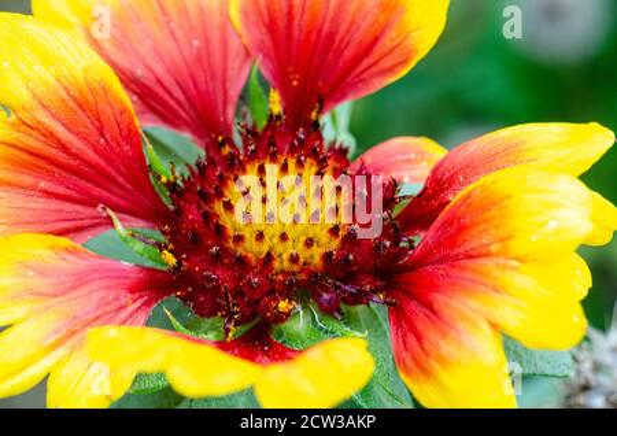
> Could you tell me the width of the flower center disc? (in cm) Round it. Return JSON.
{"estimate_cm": 3}
